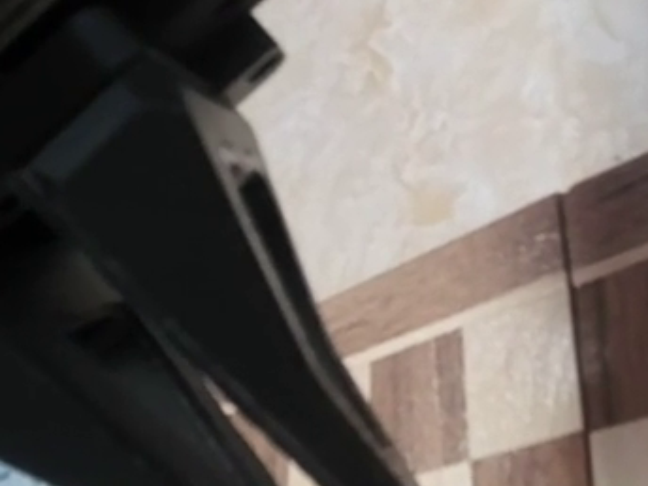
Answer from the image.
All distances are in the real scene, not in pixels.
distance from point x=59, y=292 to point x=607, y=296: 4.3 inches
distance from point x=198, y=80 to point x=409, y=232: 5.7 inches
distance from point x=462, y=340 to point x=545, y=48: 3.7 inches
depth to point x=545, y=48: 10.2 inches
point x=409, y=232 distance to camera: 10.9 inches
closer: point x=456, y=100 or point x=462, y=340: Point x=462, y=340
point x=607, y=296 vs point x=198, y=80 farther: Point x=607, y=296
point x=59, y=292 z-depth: 5.2 inches
